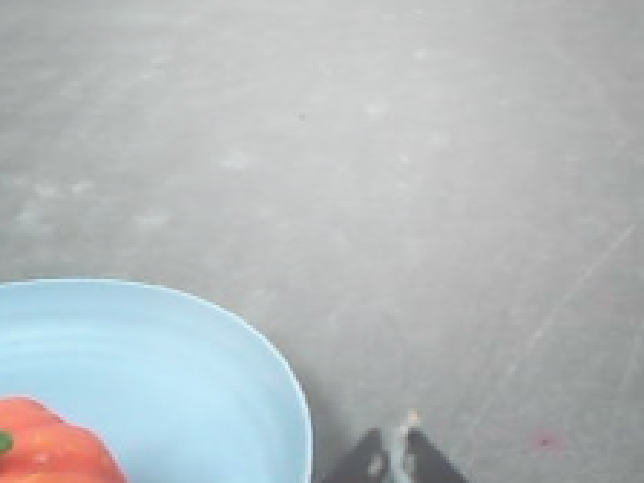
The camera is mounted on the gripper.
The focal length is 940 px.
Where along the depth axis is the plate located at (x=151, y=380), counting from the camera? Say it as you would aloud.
three hundred twenty-eight millimetres
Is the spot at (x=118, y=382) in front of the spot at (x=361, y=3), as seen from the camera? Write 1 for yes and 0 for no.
1
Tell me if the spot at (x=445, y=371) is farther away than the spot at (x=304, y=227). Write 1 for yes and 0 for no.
0
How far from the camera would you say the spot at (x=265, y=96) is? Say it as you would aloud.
five hundred forty-four millimetres
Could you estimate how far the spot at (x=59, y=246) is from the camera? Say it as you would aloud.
four hundred twenty-three millimetres
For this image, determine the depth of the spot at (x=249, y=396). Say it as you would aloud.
three hundred six millimetres
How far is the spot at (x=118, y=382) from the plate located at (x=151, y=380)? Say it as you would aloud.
twelve millimetres
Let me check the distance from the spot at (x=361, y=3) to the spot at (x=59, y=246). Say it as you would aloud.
three hundred thirty-two millimetres
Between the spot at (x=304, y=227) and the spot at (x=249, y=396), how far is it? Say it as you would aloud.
one hundred twenty-five millimetres
